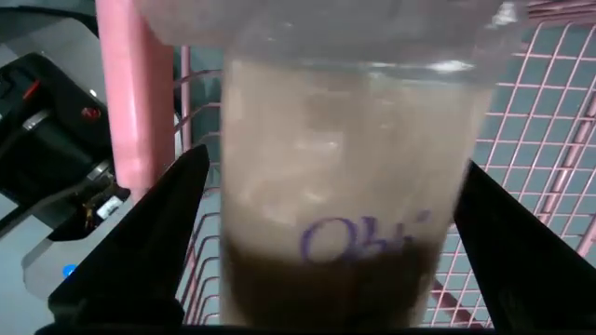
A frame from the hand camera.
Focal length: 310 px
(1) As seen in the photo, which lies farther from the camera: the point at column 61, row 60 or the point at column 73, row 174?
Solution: The point at column 73, row 174.
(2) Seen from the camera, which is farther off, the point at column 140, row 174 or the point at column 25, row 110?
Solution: The point at column 25, row 110 is more distant.
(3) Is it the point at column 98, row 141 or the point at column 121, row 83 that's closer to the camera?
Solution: The nearer one is the point at column 121, row 83.
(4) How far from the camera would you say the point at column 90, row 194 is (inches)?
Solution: Its depth is about 27.5 inches.
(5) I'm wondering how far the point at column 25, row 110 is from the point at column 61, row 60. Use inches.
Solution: It comes to 5.6 inches.
